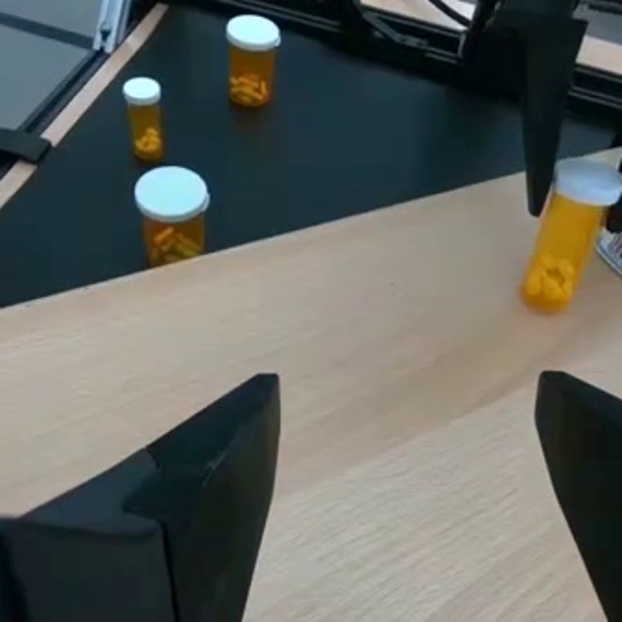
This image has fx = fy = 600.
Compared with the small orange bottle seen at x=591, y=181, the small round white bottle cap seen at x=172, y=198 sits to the left in the photo.
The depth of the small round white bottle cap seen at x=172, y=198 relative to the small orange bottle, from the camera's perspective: farther.
